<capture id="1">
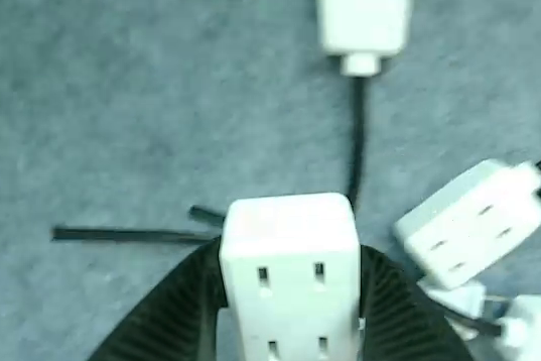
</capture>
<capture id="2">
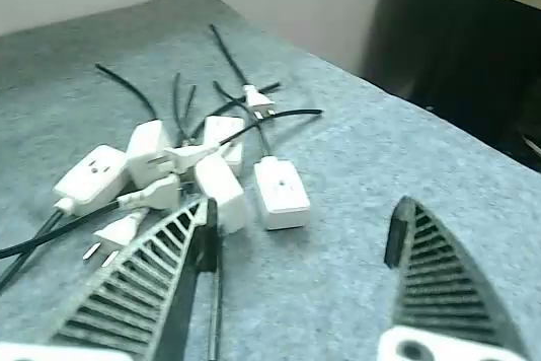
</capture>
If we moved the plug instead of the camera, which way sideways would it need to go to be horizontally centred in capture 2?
right
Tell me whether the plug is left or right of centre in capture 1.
right
